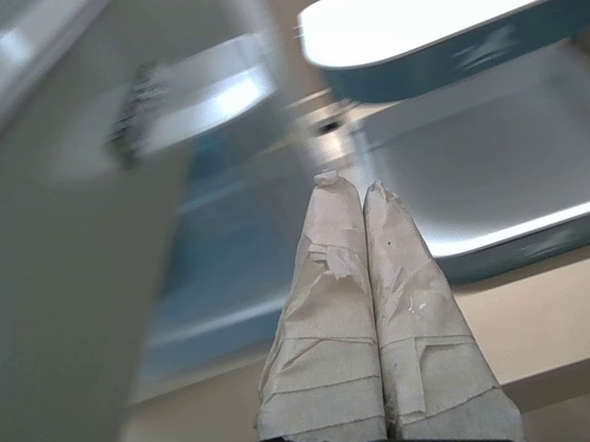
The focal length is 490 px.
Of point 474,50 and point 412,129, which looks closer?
point 474,50

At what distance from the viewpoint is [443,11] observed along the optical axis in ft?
1.798

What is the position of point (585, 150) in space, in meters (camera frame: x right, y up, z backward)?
(0.394, 0.096, -0.658)

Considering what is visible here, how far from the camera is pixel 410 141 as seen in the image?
0.821 m

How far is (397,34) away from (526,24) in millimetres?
132

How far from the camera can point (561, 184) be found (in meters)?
0.641

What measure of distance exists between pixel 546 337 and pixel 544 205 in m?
0.197

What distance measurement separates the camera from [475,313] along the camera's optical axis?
55.1cm

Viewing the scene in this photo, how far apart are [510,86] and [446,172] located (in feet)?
0.615

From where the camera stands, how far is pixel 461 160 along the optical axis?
748 mm

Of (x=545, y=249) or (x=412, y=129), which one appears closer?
(x=545, y=249)

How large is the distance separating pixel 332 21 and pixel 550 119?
1.213 ft

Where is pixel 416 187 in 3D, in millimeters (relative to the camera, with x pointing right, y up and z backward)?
(183, 50, -743)

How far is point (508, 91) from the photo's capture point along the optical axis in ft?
2.584

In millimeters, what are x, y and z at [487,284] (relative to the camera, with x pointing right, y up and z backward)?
(225, -74, -568)

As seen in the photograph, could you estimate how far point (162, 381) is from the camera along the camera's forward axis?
607mm

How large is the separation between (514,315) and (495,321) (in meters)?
0.021

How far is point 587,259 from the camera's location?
543 mm

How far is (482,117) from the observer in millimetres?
792

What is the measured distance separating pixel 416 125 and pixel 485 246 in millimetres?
342
